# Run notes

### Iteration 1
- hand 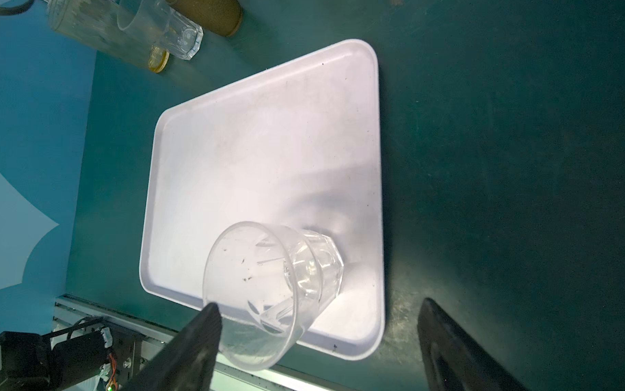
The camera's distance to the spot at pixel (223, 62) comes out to 34.1 cm.
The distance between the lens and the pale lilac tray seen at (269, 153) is 27.4 cm.

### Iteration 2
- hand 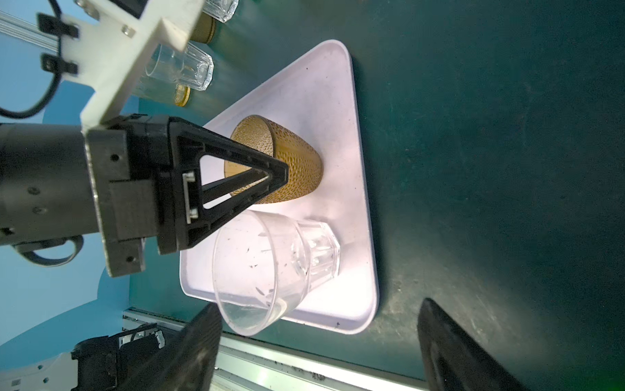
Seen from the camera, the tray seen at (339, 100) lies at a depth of 23.8 cm.

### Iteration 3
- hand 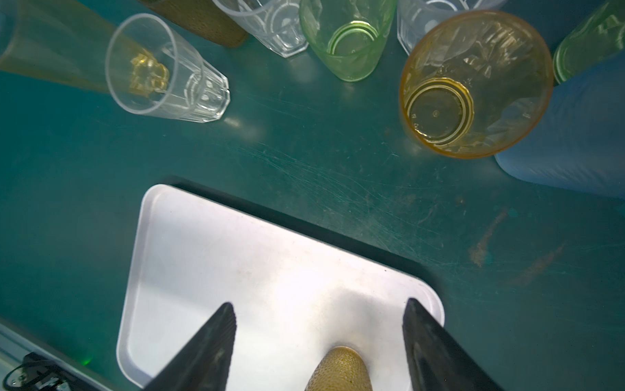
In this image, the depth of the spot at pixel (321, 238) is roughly 26.6 cm.
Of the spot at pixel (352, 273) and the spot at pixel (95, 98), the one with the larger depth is the spot at pixel (95, 98).

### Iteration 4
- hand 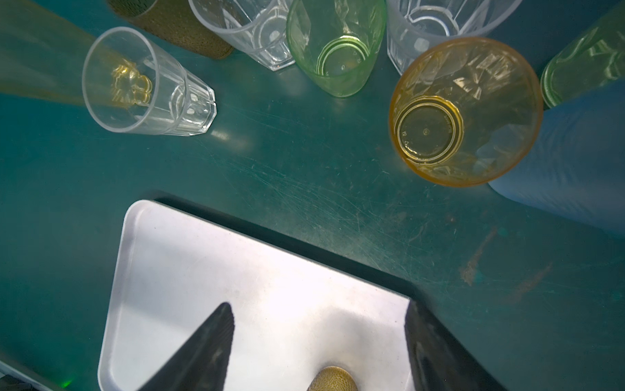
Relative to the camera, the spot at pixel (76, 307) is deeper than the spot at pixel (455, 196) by 13.2 cm.
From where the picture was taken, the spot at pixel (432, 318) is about 8.3 cm away.
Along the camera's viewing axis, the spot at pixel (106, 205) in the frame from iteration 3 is 35.0 cm out.

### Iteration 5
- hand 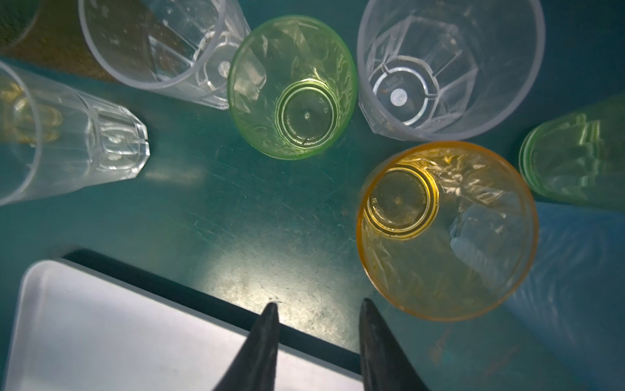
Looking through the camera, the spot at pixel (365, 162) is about 20.1 cm away.

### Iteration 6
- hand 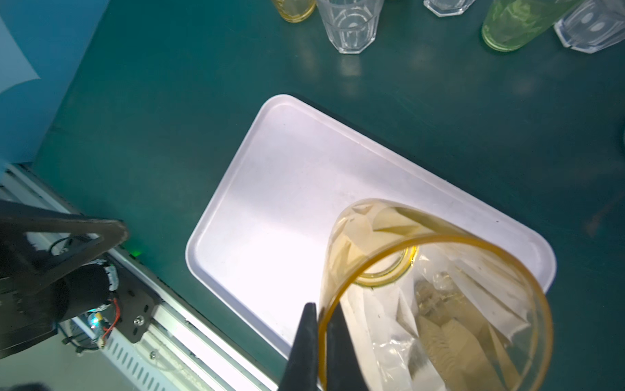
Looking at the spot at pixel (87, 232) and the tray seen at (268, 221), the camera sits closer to the spot at pixel (87, 232).
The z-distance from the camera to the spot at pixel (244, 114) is 34.0 cm.
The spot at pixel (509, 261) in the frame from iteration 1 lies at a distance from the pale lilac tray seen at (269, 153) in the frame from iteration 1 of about 23.7 cm.
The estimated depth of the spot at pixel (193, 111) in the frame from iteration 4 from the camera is 23.9 cm.
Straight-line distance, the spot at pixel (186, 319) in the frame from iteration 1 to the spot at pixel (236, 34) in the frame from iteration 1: 38.8 cm.
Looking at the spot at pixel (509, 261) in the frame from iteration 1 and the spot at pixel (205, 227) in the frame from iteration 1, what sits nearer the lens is the spot at pixel (509, 261) in the frame from iteration 1.
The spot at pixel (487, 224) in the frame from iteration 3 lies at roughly 22.2 cm from the camera.
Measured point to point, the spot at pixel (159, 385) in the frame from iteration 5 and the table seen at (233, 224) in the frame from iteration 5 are 17.6 cm apart.
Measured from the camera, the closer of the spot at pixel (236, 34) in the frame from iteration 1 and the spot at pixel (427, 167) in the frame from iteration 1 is the spot at pixel (427, 167) in the frame from iteration 1.
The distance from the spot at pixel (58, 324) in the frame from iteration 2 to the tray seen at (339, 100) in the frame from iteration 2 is 84.4 cm.
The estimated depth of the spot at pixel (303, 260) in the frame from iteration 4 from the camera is 26.0 cm.
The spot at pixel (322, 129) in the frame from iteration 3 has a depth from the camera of 25.5 cm.
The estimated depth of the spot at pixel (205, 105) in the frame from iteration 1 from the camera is 34.8 cm.
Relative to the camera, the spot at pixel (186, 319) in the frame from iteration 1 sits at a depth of 32.9 cm.
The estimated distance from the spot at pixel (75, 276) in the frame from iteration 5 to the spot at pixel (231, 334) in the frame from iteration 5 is 17.0 cm.
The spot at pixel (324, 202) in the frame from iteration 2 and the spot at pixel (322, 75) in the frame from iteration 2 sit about 13.4 cm from each other.
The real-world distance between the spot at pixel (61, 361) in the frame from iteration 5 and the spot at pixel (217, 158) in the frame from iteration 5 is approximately 26.6 cm.
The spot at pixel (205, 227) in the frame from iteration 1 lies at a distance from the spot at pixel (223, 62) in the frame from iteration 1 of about 23.1 cm.
